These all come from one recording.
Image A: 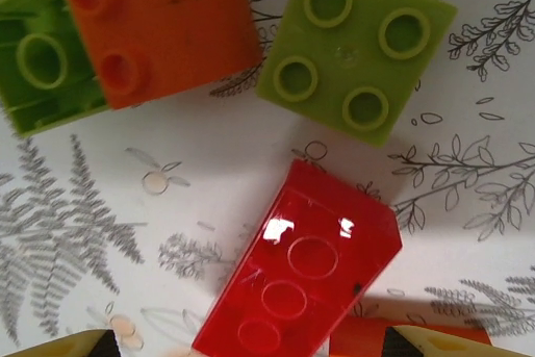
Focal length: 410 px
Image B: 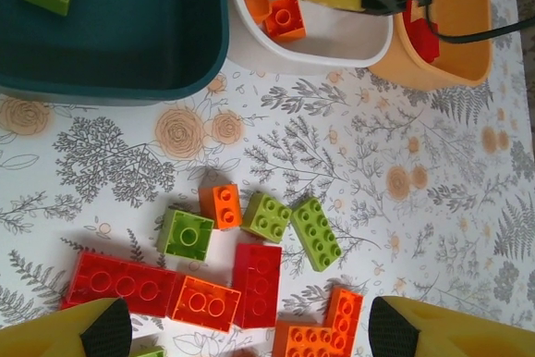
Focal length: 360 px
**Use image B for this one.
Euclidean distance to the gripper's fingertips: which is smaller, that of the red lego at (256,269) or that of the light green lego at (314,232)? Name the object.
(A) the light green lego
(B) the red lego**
(B) the red lego

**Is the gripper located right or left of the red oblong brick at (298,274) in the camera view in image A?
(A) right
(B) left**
(B) left

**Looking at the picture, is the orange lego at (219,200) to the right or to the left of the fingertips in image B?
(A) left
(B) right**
(A) left

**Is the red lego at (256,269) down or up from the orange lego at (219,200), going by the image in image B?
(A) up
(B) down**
(B) down

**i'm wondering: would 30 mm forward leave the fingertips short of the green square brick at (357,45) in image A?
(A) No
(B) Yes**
(A) No

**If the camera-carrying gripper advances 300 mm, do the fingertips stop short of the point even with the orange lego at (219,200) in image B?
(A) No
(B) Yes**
(A) No

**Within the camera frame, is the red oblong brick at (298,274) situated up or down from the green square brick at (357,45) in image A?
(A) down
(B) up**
(A) down

